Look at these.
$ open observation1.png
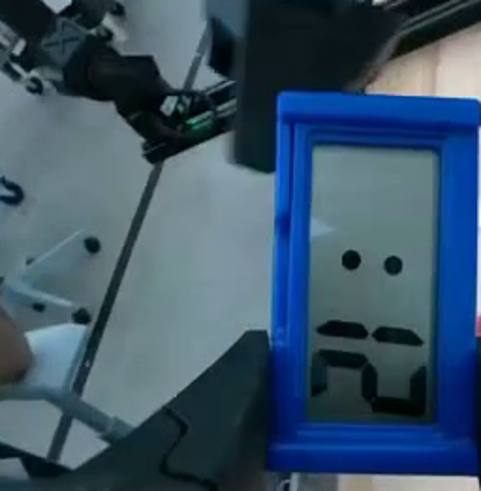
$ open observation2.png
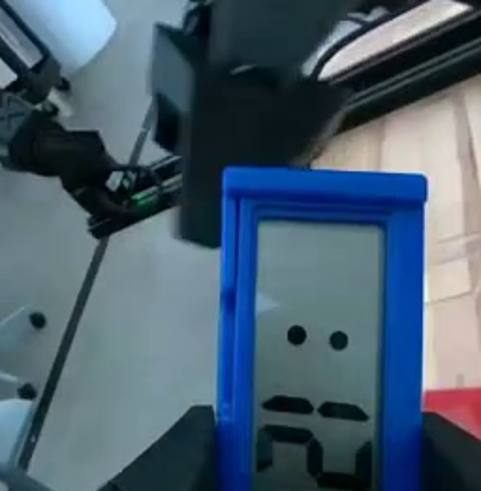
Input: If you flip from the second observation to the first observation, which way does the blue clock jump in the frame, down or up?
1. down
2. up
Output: 2.
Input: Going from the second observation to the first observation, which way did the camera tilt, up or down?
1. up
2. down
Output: 2.
